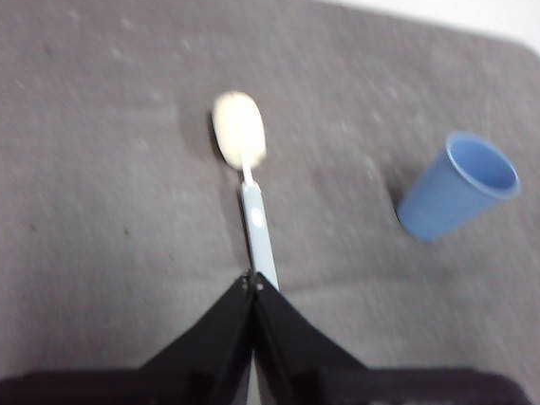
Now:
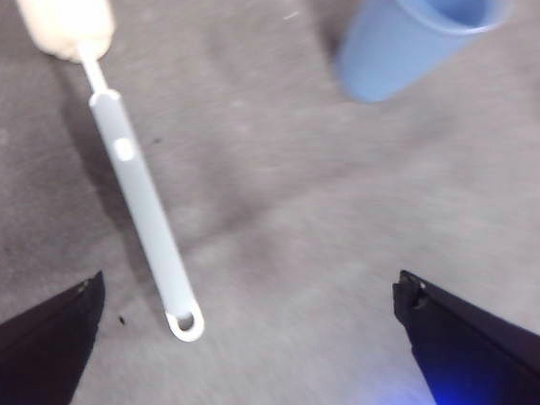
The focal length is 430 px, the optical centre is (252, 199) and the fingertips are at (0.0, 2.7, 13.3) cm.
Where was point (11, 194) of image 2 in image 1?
[182, 229]
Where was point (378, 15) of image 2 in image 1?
[434, 177]
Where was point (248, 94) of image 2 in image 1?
[336, 212]
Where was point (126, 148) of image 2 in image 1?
[259, 218]
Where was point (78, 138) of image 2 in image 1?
[226, 208]
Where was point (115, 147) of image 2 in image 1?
[252, 216]
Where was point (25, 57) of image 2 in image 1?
[205, 158]
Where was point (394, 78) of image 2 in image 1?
[441, 221]
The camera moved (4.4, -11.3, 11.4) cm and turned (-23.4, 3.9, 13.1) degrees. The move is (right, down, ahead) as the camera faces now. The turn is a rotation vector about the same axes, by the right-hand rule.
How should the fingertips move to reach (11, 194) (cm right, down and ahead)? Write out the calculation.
Same point in image 1: (182, 229)
Lens distortion: small
Corrected for the turn = (182, 229) rotated by (23.4, -3.9, -13.1) degrees = (135, 69)
Disparity in y = 69 - 194 = -125 px
Pixels from centre = 69 - 199 = -130 px
Depth = (focal length × move down - pixels from centre × move ahead) / disparity = (430 × (-11.3) - (-130) × 11.4) / (-125) = (-4859 - (-1482)) / (-125) = -3377 / (-125) = 27.0 cm
Right of the camera = (x - centre x) × depth / focal length = (11 - 252) × 27.0 / 430 = -15.1 cm
Down from the camera = (y - centre y) × depth / focal length = (194 - 199) × 27.0 / 430 = -0.3 cm
Offset = (right, down, depth) - fingertips = (-15.1, -0.3, 27.0) - (0.0, 2.7, 13.3) = (-15.1, -3.0, 13.7) cm
If I closed now, would that point be between the fingertips? no
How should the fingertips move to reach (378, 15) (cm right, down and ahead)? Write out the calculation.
Same point in image 1: (434, 177)
Lens distortion: small
Corrected for the turn = (434, 177) rotated by (23.4, -3.9, -13.1) degrees = (390, -53)
Disparity in y = -53 - 15 = -68 px
Pixels from centre = -53 - 199 = -252 px
Depth = (focal length × move down - pixels from centre × move ahead) / disparity = (430 × (-11.3) - (-252) × 11.4) / (-68) = (-4859 - (-2872.8)) / (-68) = -1986.2 / (-68) = 29.2 cm
Right of the camera = (x - centre x) × depth / focal length = (378 - 252) × 29.2 / 430 = 8.6 cm
Down from the camera = (y - centre y) × depth / focal length = (15 - 199) × 29.2 / 430 = -12.5 cm
Offset = (right, down, depth) - fingertips = (8.6, -12.5, 29.2) - (0.0, 2.7, 13.3) = (8.6, -15.2, 15.9) cm
If I closed now, would that point be between the fingertips? no
